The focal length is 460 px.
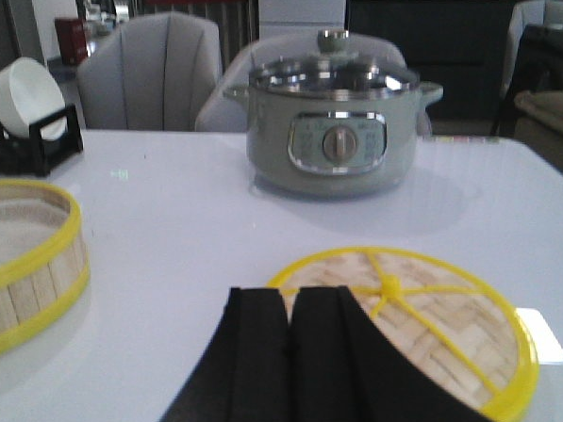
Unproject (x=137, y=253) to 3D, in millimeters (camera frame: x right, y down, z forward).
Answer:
(-157, 47, 510)

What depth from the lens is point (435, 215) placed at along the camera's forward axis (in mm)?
594

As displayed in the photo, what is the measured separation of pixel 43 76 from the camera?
2.413 ft

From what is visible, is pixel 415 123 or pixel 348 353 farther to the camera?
pixel 415 123

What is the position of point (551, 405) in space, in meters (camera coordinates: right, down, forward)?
(0.189, 0.137, 0.332)

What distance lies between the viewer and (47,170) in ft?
2.325

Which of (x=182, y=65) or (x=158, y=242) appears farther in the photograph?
(x=182, y=65)

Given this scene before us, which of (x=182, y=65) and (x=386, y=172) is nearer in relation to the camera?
(x=386, y=172)

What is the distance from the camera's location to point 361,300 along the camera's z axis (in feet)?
1.219

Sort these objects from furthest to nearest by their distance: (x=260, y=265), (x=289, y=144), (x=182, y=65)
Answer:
(x=182, y=65) > (x=289, y=144) > (x=260, y=265)

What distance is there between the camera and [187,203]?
626 millimetres

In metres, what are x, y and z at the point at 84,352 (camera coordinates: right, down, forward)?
(-0.157, 0.113, 0.378)

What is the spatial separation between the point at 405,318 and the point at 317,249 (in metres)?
0.179

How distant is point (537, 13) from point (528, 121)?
163.8 centimetres

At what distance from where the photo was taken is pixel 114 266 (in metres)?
0.489

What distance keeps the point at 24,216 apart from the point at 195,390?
1.676ft

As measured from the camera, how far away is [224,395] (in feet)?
0.255

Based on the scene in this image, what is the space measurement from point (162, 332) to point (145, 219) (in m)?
0.218

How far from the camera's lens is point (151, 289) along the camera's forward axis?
0.452 meters

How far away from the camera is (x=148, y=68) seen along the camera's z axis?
1530mm

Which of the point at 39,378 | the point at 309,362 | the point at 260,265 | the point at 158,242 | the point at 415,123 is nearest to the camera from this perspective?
the point at 309,362

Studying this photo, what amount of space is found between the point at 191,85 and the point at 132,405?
4.137ft

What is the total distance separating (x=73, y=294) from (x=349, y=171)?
338 millimetres
